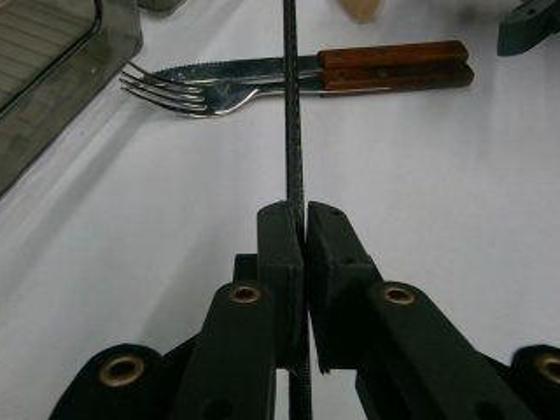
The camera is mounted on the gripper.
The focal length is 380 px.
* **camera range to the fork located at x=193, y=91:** 19.5 centimeters
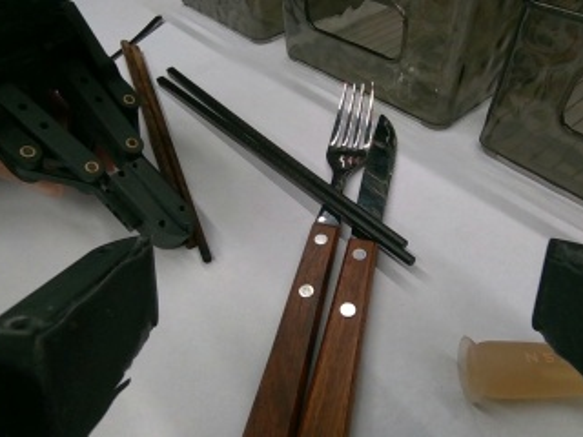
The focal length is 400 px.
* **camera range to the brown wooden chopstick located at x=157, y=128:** 25.5 centimeters
